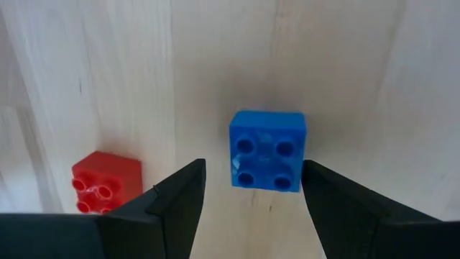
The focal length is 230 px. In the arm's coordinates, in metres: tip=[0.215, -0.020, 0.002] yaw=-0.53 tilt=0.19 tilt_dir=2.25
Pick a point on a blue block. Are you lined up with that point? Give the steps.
Blue block: at (267, 132)
Where the gripper would land: (253, 172)
Error right in the picture ≈ 0.006 m
Error up in the picture ≈ 0.022 m
Picture right, in the arm's axes = (cos(yaw), sin(yaw)) = (cos(-0.53), sin(-0.53)) = (0.863, -0.506)
Picture up, in the arm's axes = (-sin(yaw), cos(yaw)) = (0.506, 0.863)
Move = error right * picture right + error up * picture up = 0.006 * (0.863, -0.506) + 0.022 * (0.506, 0.863) = (0.016, 0.016) m
Target = tip + move = (0.215, -0.020) + (0.016, 0.016) = (0.231, -0.004) m
Length of the move = sqrt(0.016^2 + 0.016^2) = 0.023 m
Lined up (within 0.02 m)? 0.023 >= 0.02, so no
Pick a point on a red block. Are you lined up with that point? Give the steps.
Red block: at (108, 173)
Where the gripper would land: (253, 172)
Error right in the picture ≈ -0.081 m
Error up in the picture ≈ -0.009 m
Picture right, in the arm's axes = (cos(yaw), sin(yaw)) = (cos(-0.53), sin(-0.53)) = (0.863, -0.506)
Picture up, in the arm's axes = (-sin(yaw), cos(yaw)) = (0.506, 0.863)
Move = error right * picture right + error up * picture up = -0.081 * (0.863, -0.506) + (-0.009) * (0.506, 0.863) = (-0.074, 0.033) m
Target = tip + move = (0.215, -0.020) + (-0.074, 0.033) = (0.141, 0.013) m
Length of the move = sqrt((-0.074)^2 + 0.033^2) = 0.081 m
Lined up (within 0.02 m)? 0.081 >= 0.02, so no
